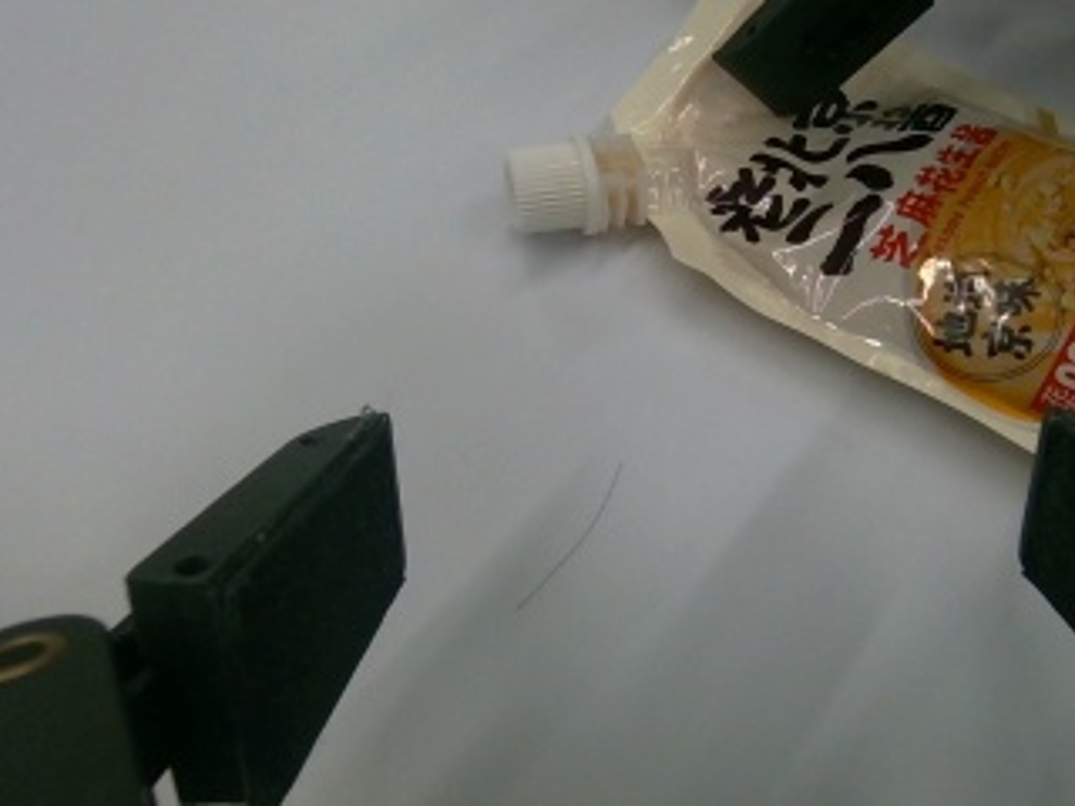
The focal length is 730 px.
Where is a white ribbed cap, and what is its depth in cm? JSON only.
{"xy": [552, 176], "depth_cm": 14.9}
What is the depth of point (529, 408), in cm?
14.1
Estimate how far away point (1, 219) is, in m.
0.169
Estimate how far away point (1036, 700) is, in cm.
11.3
